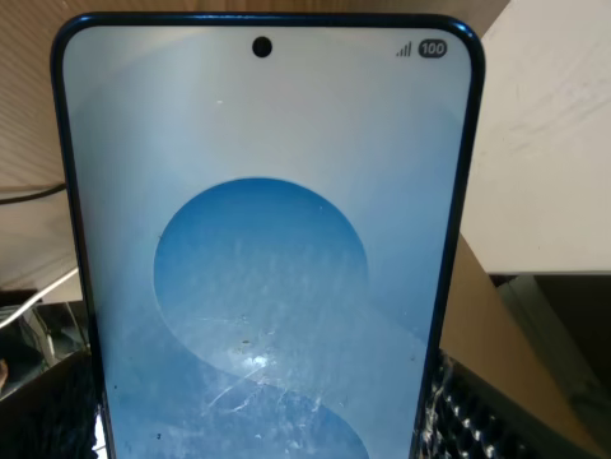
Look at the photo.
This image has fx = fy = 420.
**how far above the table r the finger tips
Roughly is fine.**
18cm

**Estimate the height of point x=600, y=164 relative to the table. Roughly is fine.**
21cm

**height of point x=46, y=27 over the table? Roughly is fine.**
0cm

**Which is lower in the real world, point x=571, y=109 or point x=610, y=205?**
Point x=571, y=109

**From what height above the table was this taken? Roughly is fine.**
16cm

